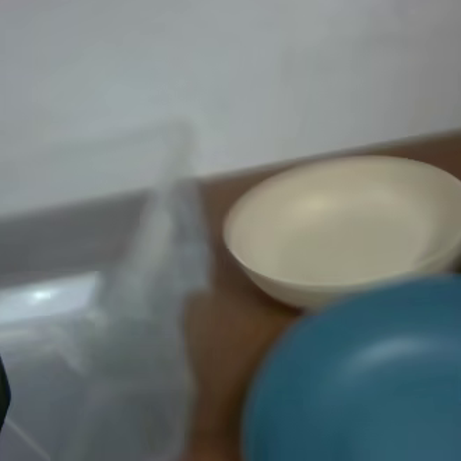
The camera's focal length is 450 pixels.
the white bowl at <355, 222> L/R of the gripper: right
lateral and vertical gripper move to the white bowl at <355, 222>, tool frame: 0.126 metres right, then 0.128 metres down
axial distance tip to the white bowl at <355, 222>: 0.330 metres
